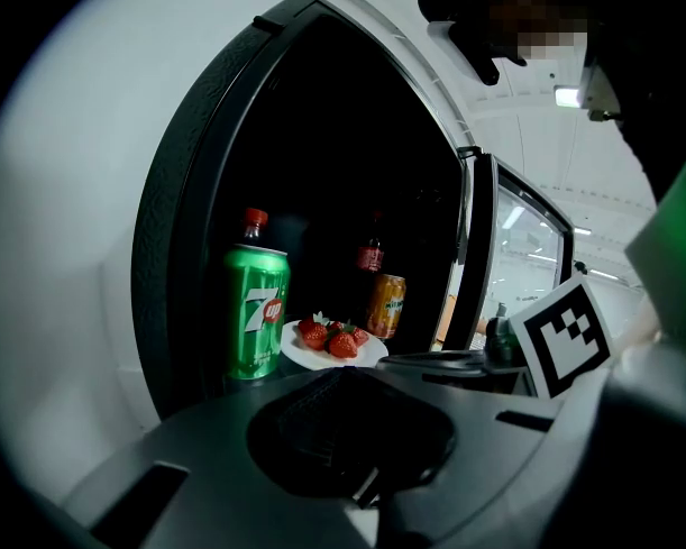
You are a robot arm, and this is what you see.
Which one is closer up, the spot at (x=236, y=277) or the spot at (x=383, y=377)? the spot at (x=383, y=377)
The fridge door at (x=475, y=249) or the spot at (x=218, y=149): which one is farther away from the camera? the fridge door at (x=475, y=249)
Range to the spot at (x=208, y=207)? 6.3 centimeters
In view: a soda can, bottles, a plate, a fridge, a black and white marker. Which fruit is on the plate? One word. Strawberries
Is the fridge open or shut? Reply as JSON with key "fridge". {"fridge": "open"}
Which of the two, the spot at (x=250, y=308) or the spot at (x=303, y=396), is further from the camera? the spot at (x=250, y=308)
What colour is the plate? The plate is white.
